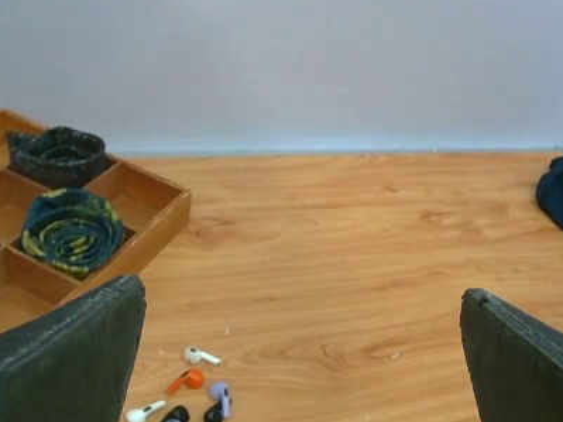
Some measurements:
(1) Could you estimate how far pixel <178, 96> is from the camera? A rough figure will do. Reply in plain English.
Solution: The distance from the camera to pixel <178, 96> is 72 cm.
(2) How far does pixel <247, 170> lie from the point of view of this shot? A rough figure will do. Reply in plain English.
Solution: The z-distance from the camera to pixel <247, 170> is 74 cm.
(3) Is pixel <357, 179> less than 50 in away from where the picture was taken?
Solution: Yes
